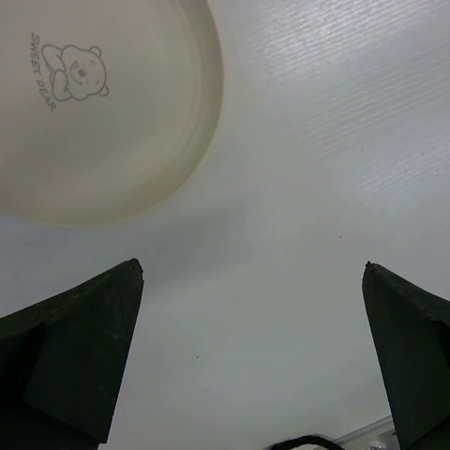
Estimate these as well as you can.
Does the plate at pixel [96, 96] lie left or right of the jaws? Left
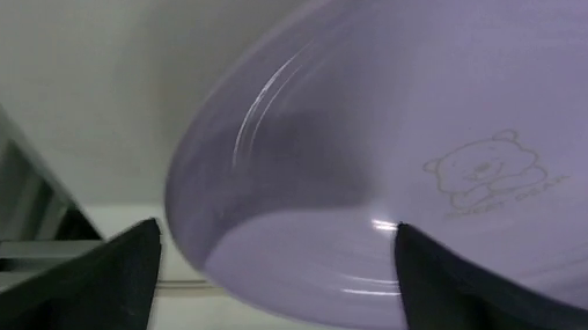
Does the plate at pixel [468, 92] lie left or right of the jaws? Right
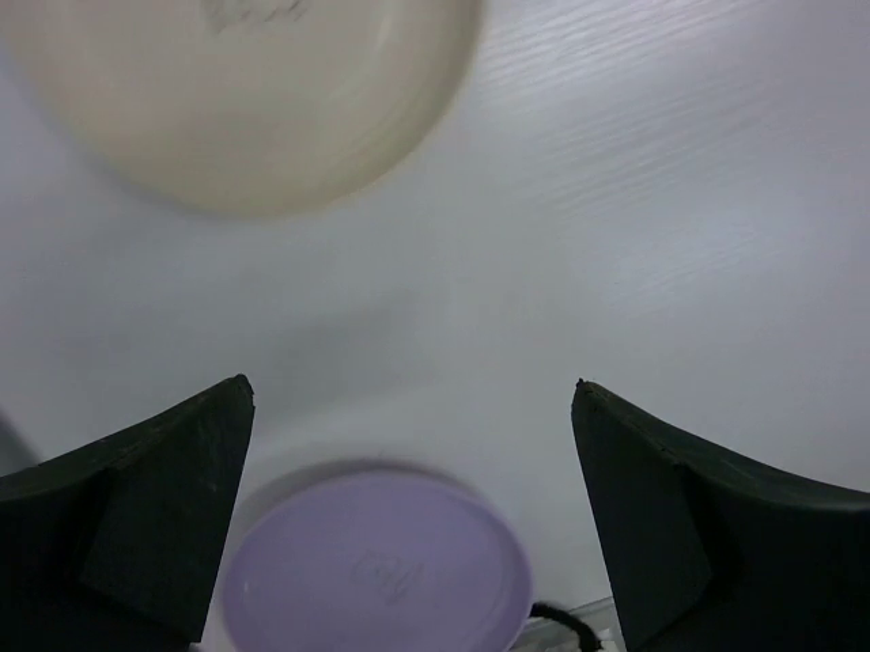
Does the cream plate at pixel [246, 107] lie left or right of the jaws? Left
